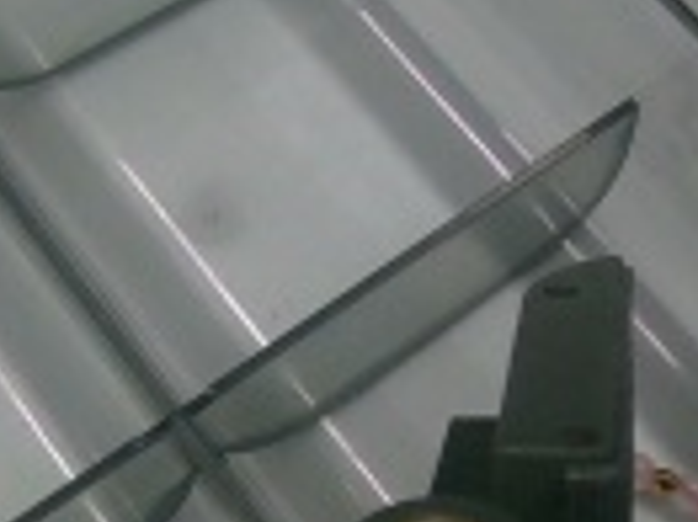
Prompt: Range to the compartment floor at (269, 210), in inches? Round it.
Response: Approx. 6 inches

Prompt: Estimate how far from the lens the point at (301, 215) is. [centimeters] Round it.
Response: Approx. 15 centimeters

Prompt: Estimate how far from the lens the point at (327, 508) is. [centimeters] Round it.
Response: Approx. 13 centimeters

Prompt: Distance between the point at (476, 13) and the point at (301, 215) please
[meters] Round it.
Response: Approx. 0.04 meters

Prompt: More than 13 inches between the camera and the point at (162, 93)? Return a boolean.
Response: False

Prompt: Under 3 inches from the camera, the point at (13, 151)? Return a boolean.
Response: False

